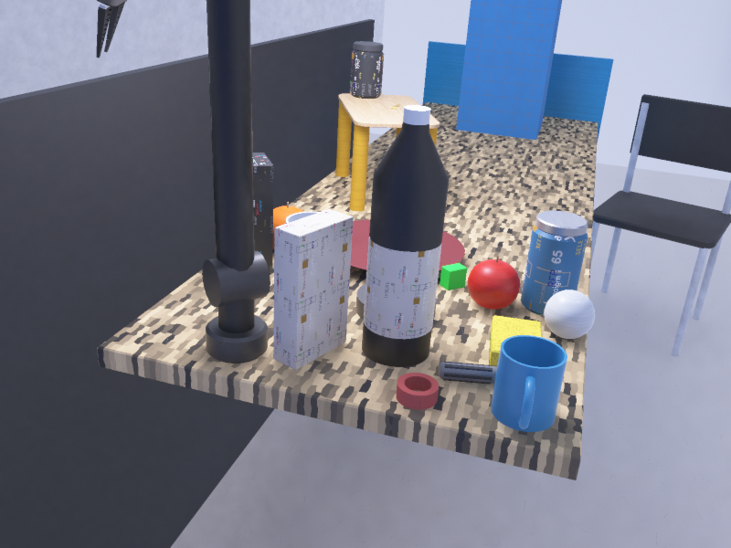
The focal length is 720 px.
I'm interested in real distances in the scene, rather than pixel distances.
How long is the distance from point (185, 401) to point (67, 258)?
0.572 metres

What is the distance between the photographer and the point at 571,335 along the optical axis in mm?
957

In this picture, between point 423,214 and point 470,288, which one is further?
point 470,288

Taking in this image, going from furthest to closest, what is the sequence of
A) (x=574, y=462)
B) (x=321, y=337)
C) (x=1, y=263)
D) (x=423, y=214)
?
(x=1, y=263), (x=321, y=337), (x=423, y=214), (x=574, y=462)

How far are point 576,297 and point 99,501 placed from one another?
0.957 meters

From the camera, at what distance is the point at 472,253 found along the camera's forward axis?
1246mm

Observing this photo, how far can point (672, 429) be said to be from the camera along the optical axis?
221.9cm

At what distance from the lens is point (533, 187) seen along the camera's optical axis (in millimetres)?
1633

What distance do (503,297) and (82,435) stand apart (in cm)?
77.2

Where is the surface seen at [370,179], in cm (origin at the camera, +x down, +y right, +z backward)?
(-21.3, 1.1, -161.4)

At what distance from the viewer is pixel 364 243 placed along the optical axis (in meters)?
1.247

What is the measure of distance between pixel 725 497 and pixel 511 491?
0.589 meters

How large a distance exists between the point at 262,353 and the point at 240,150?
0.257 m

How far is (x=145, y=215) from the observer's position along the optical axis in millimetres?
1322

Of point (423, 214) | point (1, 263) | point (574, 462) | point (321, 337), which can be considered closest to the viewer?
point (574, 462)

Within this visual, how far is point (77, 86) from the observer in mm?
1082

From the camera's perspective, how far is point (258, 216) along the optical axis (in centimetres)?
107.1

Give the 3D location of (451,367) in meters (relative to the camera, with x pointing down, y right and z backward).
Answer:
(0.112, 0.103, -0.856)

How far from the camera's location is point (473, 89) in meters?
2.073

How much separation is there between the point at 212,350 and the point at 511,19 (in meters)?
1.480

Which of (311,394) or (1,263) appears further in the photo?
(1,263)

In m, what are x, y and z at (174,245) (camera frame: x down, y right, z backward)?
(-0.058, -0.384, -1.443)

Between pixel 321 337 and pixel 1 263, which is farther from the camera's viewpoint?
pixel 1 263
